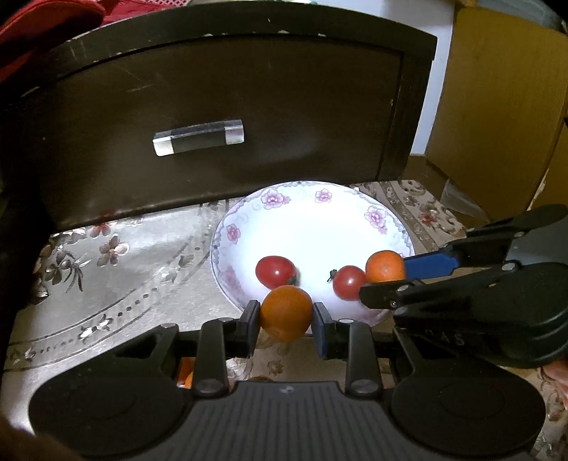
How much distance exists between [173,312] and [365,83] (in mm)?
298

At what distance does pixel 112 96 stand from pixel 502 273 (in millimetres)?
312

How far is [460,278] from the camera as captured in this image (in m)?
0.102

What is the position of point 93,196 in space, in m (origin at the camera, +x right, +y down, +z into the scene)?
(-0.224, -0.058, 0.245)

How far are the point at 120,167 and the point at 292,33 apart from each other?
0.220 meters

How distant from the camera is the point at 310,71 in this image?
0.718 feet

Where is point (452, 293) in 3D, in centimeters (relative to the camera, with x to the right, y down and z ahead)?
(7.3, 2.1, 9.9)

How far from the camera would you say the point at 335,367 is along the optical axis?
180 mm

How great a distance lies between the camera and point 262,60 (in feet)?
0.661

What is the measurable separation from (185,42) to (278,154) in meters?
0.159

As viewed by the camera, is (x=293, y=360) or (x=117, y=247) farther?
(x=117, y=247)

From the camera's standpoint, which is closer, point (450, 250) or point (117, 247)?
point (450, 250)

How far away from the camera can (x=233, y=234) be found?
24.4cm

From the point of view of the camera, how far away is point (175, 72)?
0.613ft

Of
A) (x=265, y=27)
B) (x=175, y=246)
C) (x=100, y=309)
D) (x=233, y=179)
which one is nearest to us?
(x=265, y=27)

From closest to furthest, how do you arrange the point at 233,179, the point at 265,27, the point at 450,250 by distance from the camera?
the point at 450,250, the point at 265,27, the point at 233,179

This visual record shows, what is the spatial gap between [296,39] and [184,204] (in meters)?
0.219

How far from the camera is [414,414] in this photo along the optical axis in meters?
0.046

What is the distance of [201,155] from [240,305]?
16.7 cm

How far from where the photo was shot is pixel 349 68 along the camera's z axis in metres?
0.223

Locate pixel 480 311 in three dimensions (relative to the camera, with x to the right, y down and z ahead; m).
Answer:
(0.069, 0.023, 0.073)

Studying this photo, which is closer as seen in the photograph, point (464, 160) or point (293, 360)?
point (293, 360)

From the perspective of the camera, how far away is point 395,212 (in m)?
0.303
